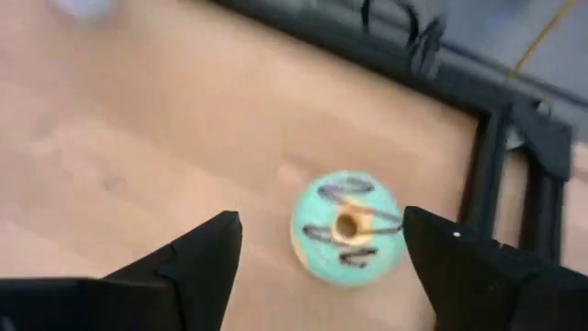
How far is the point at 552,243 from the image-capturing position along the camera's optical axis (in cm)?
23.0

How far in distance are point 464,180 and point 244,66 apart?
22.7cm

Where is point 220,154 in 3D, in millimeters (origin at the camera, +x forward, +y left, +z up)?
(252, 64, 10)

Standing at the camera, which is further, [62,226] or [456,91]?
[456,91]

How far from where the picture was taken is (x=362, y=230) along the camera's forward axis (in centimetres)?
21.2

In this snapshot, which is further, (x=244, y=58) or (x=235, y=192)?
(x=244, y=58)

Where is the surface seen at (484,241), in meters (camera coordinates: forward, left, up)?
(0.076, -0.049, -0.019)

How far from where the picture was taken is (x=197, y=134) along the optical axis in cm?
25.7

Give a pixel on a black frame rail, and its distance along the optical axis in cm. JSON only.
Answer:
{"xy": [497, 138], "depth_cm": 26.2}

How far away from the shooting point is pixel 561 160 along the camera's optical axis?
0.255 m

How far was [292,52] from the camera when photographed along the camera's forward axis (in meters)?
0.296

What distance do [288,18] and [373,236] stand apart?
22.0 cm

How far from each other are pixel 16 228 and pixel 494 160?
1.257ft

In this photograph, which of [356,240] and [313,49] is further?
[313,49]

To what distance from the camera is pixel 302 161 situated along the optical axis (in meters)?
0.256

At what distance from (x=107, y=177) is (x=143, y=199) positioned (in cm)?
3.6

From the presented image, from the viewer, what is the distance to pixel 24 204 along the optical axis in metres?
0.224

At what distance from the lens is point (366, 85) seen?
0.289 metres
